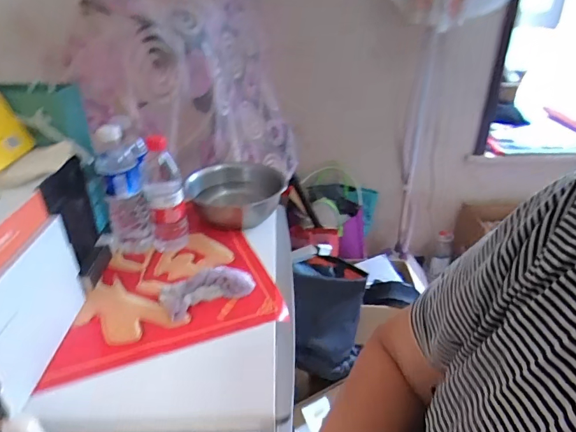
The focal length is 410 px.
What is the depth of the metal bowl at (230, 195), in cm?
86.3
